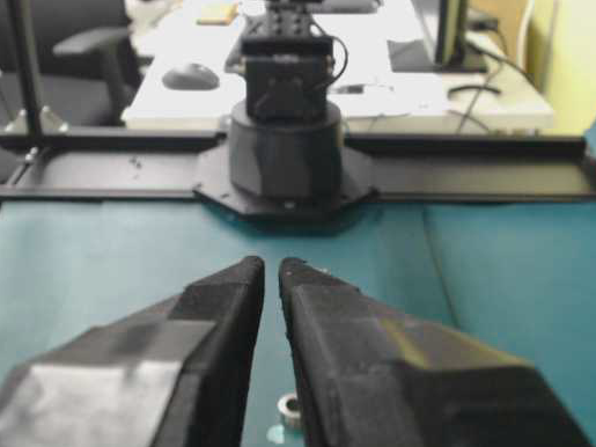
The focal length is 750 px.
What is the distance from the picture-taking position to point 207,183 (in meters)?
0.797

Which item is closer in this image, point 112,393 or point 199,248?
point 112,393

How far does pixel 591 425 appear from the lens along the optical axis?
0.530 m

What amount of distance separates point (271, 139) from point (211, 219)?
111 mm

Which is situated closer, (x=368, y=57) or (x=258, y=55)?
(x=258, y=55)

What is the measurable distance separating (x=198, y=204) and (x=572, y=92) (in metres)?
1.450

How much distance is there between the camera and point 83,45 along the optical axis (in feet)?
5.175

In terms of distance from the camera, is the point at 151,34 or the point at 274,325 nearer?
the point at 274,325

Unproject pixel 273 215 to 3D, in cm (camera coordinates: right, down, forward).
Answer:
(-2.4, -0.7, 74.8)

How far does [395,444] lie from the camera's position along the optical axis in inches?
2.63

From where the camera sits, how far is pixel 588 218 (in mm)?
803

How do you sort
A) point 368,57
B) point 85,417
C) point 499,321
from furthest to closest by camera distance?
point 368,57, point 499,321, point 85,417

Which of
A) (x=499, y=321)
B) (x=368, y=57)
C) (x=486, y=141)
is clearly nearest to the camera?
(x=499, y=321)

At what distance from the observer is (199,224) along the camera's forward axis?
2.475 feet

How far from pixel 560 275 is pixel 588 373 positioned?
14.1 centimetres

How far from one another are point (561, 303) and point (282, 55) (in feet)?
1.073

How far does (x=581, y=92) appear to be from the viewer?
1902mm

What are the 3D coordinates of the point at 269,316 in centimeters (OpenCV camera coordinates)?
(-2.4, 7.8, 62.6)

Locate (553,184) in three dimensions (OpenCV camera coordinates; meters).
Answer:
(0.295, -0.045, 0.873)

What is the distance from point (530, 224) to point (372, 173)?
0.177m

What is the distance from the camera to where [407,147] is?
3.059 feet

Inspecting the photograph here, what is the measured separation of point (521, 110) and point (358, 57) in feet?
1.053

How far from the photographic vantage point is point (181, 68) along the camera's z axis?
1.186 meters
